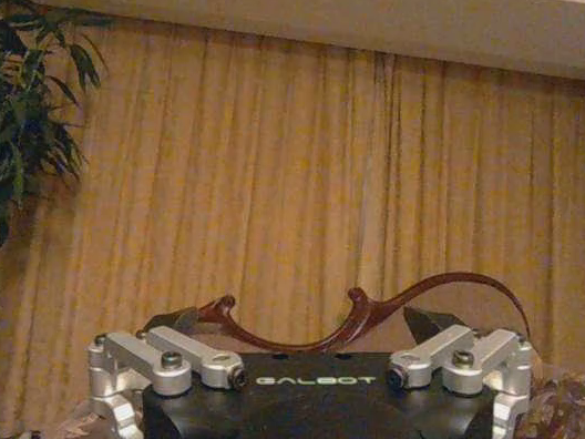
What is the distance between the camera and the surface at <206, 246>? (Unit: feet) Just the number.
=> 7.7
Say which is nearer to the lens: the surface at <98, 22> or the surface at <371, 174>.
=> surface at <98, 22>
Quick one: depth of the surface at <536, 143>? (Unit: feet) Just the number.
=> 8.8
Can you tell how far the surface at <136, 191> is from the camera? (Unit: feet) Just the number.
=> 7.6
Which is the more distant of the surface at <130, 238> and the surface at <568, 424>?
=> surface at <130, 238>
